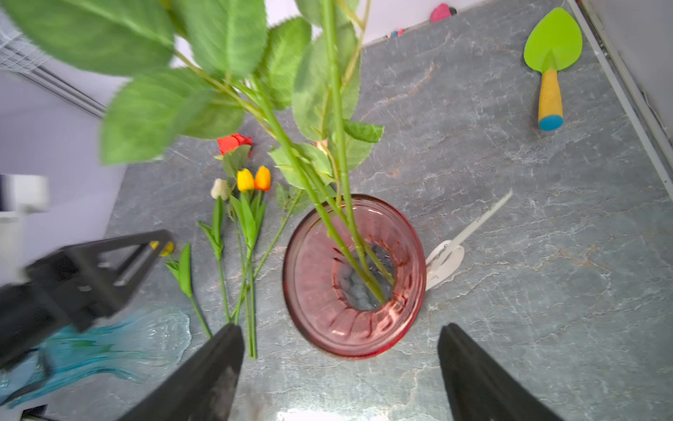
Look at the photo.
> Question for the scene: gripper goes 20 cm ahead in its facing direction — is the yellow tulip at x=244, y=179 still beyond it?
Yes
> how far left or right do the fingers have to go to be in line with the yellow tulip at x=244, y=179
Measure in cm.
left: 19.0
